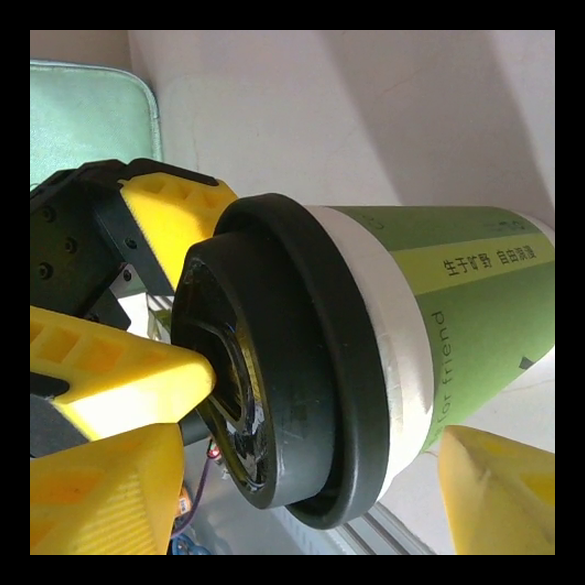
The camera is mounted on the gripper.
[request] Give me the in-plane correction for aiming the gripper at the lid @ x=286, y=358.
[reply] 0.00 metres left and 0.02 metres up in the end effector's frame.
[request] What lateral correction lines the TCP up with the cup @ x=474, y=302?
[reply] Around 0.04 metres right.
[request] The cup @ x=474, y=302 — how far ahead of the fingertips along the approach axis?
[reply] The cup @ x=474, y=302 is 0.03 metres ahead.
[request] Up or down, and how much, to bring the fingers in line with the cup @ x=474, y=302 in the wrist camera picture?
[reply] 0.02 metres up in the tool frame.
